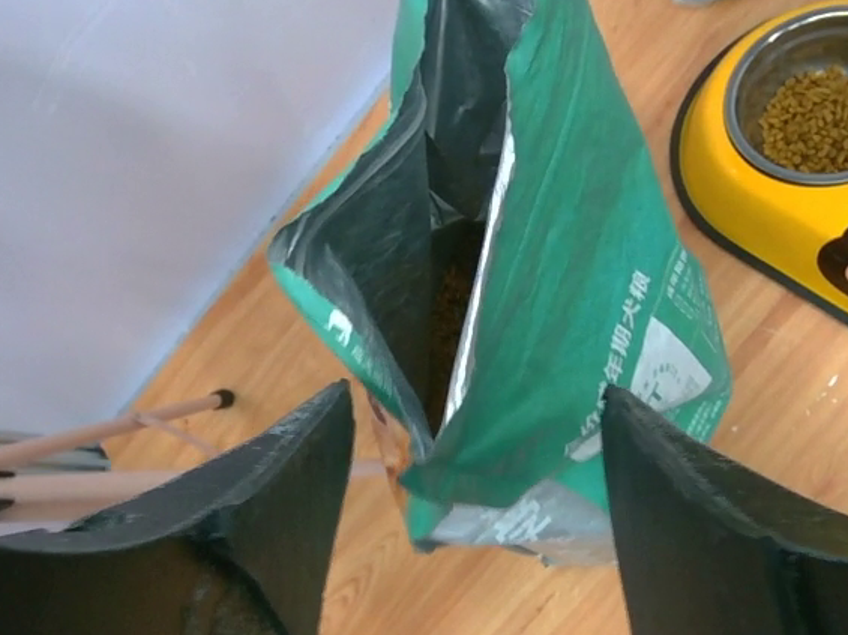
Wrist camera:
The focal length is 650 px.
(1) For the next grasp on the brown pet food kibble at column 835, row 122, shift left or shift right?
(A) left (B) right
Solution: B
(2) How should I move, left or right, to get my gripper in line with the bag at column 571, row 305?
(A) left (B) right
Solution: B
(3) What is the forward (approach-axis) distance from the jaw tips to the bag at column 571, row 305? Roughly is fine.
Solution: 3 cm.
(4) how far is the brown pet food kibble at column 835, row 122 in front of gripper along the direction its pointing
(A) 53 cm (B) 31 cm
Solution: B
